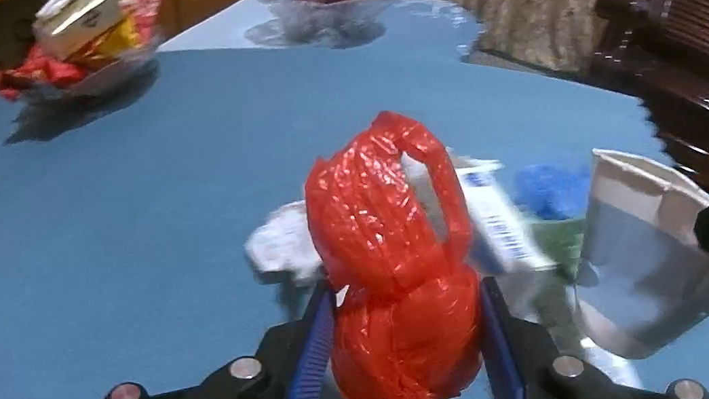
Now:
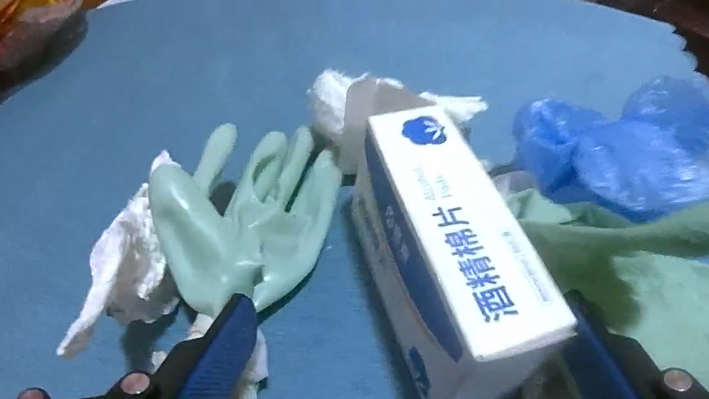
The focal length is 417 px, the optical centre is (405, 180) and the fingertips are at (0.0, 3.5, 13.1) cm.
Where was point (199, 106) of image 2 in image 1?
[264, 155]
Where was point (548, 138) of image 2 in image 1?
[537, 187]
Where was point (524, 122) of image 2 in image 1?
[522, 177]
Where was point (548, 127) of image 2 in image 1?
[537, 180]
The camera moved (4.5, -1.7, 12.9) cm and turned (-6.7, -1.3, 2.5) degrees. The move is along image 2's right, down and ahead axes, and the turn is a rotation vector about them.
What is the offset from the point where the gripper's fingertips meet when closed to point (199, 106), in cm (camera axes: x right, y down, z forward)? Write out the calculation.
In image 1: (264, 155)
Lens distortion: too large to triangulate
Depth by eye ~ 27.2 cm
Right of the camera ~ -14.9 cm
Down from the camera ~ -5.4 cm
From the fingertips = (right, down, depth) - fingertips = (-14.9, -5.4, 27.2) - (0.0, 3.5, 13.1) = (-14.9, -8.9, 14.1) cm
Would the fingertips close on that exact spot? no
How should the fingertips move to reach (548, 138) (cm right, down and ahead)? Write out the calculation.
In image 1: (537, 187)
Lens distortion: small
Corrected for the turn = (537, 187) rotated by (6.7, 1.3, -2.5) degrees = (547, 132)
Disparity in y = 132 - 138 = -6 px, too small to triangulate
Depth by eye ~ 16.6 cm
Right of the camera ~ 6.0 cm
Down from the camera ~ -1.8 cm
From the fingertips = (right, down, depth) - fingertips = (6.0, -1.8, 16.6) - (0.0, 3.5, 13.1) = (6.0, -5.3, 3.5) cm
Would the fingertips close on that exact spot? no
